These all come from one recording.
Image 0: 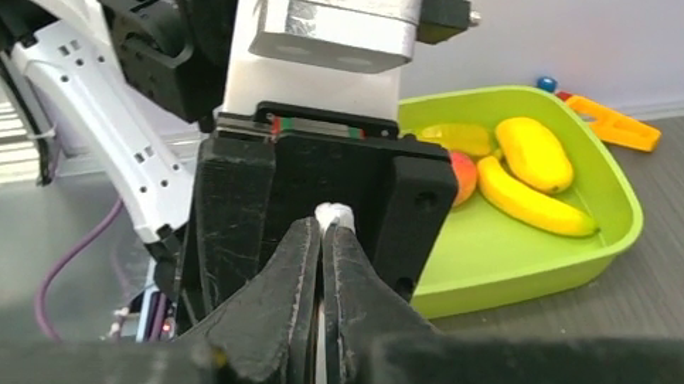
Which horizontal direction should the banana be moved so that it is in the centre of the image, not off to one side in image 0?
Left
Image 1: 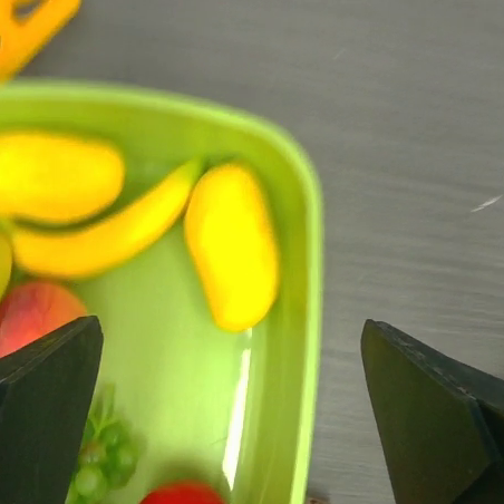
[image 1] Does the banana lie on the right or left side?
Left
